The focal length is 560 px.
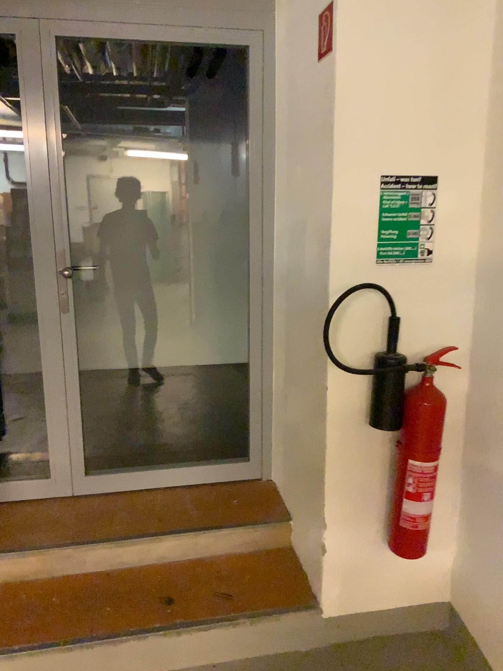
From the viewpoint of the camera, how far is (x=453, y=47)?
1.76 m

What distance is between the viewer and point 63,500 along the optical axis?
8.32 ft

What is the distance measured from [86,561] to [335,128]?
186 cm

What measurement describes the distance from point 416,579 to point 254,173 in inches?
71.4

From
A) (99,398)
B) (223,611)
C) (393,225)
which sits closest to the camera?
(393,225)

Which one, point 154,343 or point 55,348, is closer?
point 55,348

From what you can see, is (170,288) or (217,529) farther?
(170,288)

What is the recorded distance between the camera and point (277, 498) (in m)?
2.56

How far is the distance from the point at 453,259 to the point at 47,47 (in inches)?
69.7

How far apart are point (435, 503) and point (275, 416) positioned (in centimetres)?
80

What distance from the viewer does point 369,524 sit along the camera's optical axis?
2035mm

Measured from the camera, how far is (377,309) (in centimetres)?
188

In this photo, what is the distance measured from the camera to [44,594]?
6.84ft

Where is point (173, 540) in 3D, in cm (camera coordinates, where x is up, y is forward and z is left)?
(-88, 233, 32)

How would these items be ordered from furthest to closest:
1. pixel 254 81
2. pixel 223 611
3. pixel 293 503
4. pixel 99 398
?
pixel 99 398 > pixel 254 81 > pixel 293 503 > pixel 223 611

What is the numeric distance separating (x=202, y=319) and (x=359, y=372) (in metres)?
3.05

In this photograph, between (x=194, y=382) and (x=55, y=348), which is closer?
(x=55, y=348)

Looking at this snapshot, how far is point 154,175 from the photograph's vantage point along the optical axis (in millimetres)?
4508

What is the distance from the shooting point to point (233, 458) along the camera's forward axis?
2801mm

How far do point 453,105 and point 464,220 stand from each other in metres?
0.37

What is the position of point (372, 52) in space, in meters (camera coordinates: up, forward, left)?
(0.84, 1.72, -0.37)

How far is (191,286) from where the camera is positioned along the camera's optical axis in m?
4.73

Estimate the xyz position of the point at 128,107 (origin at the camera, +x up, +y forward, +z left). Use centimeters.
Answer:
(172, 437, 95)
